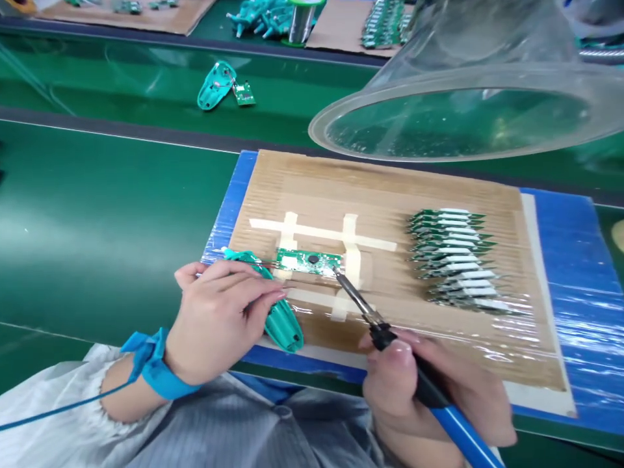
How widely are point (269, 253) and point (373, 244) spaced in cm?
12.8

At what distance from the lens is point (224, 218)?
0.245 m

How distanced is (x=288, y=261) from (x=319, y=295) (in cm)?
6.2

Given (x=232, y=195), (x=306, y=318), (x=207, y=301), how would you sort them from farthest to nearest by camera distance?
(x=232, y=195) → (x=306, y=318) → (x=207, y=301)

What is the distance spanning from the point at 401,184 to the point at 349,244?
0.455 feet

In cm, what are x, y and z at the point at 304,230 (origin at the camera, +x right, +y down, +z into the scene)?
(-1.0, -0.6, 26.3)

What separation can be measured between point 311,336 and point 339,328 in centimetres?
3.1

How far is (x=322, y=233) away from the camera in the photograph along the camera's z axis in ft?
0.879

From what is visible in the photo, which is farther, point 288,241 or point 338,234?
point 338,234

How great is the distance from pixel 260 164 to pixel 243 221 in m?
0.115

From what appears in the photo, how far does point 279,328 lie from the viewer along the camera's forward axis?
0.203 metres

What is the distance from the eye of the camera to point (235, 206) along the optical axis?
0.256m

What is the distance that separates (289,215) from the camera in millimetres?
264

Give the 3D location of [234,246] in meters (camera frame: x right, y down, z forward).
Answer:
(-0.091, 0.020, 0.231)

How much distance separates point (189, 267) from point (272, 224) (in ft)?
0.409

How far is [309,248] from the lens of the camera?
0.796ft

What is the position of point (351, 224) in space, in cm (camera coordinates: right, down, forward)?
(4.5, -1.6, 28.5)

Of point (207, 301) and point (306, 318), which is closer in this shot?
point (207, 301)

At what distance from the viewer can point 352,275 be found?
24.6 centimetres

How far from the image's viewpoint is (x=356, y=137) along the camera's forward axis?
0.809ft

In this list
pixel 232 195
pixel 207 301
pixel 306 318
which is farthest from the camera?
pixel 232 195

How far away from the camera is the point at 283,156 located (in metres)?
0.292
